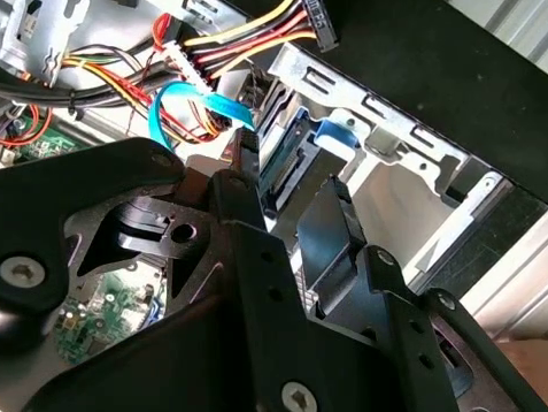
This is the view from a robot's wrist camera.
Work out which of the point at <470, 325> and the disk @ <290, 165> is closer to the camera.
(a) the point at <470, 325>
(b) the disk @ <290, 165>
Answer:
(a) the point at <470, 325>
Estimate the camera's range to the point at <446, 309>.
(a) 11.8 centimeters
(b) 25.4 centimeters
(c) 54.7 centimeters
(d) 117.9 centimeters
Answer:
(a) 11.8 centimeters
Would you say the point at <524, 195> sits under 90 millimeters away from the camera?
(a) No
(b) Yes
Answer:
(a) No
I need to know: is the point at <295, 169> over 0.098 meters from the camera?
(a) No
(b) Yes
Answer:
(b) Yes
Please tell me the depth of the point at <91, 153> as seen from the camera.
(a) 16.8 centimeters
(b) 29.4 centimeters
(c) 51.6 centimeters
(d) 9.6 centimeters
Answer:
(d) 9.6 centimeters
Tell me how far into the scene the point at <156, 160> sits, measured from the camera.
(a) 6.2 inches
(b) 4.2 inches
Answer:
(b) 4.2 inches
